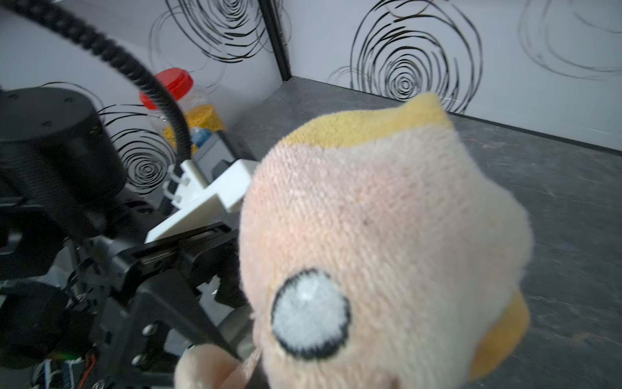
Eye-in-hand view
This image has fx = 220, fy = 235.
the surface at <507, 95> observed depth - 42.1cm.
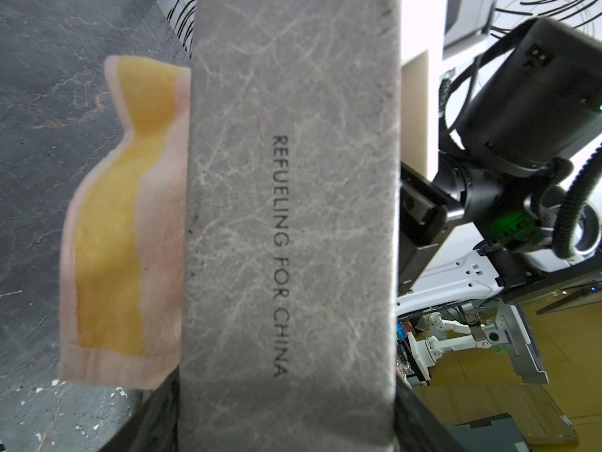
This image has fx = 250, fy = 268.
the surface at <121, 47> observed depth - 40.2cm.
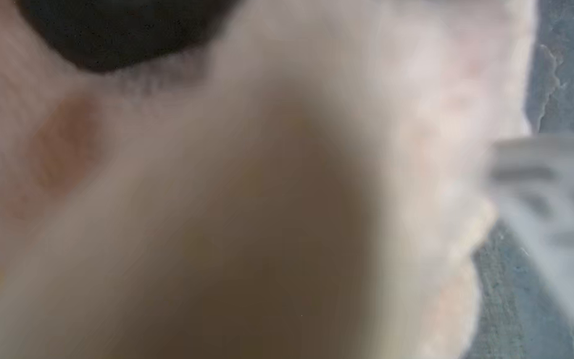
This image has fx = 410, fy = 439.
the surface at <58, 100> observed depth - 5.5cm.
